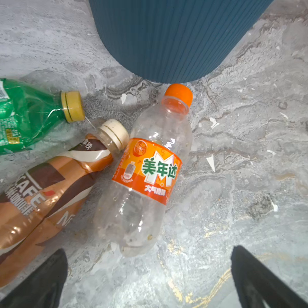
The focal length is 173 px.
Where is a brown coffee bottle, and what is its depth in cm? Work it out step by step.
Position in the image: (19, 213)
Edges: (15, 181), (61, 229)
Size in the image = sqrt((61 - 15)^2 + (229 - 181)^2) = 66 px
True size ≈ 5.2 cm
Distance from the camera = focal length * true size / size in the image = 173 * 5.2 / 66 = 13.6 cm
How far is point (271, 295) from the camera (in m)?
0.064
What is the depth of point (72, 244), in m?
0.182
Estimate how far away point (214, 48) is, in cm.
17.2
